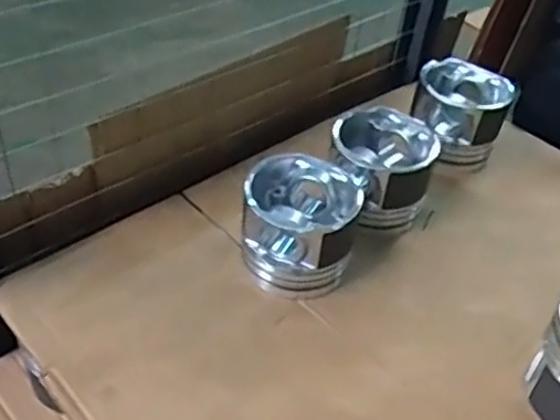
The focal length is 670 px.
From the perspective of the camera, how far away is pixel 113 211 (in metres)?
0.733

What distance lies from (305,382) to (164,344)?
133 millimetres

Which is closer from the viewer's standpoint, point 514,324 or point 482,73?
point 514,324

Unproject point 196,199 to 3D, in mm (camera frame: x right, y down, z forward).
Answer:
(-97, -12, 767)

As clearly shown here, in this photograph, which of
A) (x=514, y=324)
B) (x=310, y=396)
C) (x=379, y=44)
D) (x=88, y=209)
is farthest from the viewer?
(x=379, y=44)

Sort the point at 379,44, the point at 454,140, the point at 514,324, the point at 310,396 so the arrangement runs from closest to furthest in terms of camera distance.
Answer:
the point at 310,396, the point at 514,324, the point at 454,140, the point at 379,44

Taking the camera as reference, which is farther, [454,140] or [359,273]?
[454,140]

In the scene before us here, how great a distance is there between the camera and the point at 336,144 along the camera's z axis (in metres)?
0.700

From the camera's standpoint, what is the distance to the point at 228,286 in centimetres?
67.1

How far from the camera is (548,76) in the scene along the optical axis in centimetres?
114.9

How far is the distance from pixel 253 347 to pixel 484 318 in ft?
0.746

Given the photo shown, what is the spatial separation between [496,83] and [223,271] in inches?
16.77

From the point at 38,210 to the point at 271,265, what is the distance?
0.804ft

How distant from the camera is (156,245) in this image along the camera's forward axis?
70.1 centimetres

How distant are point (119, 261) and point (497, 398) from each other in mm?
382

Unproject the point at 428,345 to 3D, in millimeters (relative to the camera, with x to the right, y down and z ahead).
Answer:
(139, 127, 628)

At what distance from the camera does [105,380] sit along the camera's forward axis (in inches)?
22.70

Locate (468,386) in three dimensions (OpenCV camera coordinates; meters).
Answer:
(0.168, 0.156, 0.595)

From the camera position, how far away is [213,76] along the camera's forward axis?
0.745 meters

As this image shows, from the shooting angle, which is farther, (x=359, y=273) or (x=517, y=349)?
(x=359, y=273)

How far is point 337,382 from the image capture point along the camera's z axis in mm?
591

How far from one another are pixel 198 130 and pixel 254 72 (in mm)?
99

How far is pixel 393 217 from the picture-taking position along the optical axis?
73.0 centimetres
